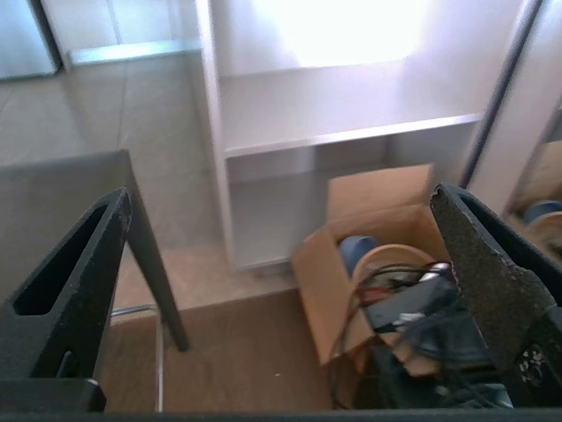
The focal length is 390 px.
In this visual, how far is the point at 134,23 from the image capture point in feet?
6.796

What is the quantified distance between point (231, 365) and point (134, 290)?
34.5 cm

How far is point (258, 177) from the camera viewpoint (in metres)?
1.175

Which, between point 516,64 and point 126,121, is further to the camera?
point 126,121

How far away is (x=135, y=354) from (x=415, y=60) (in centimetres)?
98.3

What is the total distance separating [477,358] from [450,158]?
51.6cm

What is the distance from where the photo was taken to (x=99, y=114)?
172.6 cm

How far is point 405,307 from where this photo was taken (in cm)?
74.4

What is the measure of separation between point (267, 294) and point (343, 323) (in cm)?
33.1

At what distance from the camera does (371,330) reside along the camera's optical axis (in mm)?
706

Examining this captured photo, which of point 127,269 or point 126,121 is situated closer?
point 127,269

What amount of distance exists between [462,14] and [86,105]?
63.92 inches

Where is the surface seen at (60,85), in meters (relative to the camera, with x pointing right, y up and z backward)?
(-1.154, 0.656, -1.945)

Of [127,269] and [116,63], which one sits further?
[116,63]

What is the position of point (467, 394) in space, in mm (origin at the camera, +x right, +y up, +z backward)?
(243, -239, -519)

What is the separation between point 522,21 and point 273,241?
2.182ft

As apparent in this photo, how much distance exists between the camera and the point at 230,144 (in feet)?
2.353

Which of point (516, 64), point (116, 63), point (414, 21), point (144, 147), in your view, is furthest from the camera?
point (116, 63)

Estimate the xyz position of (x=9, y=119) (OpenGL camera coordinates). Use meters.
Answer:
(-1.252, 0.424, -1.700)

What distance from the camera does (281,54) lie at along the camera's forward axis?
948mm

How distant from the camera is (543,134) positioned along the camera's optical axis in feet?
2.291

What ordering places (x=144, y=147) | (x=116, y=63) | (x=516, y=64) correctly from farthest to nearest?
(x=116, y=63) > (x=144, y=147) > (x=516, y=64)

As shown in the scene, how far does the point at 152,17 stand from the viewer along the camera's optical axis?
2073 mm
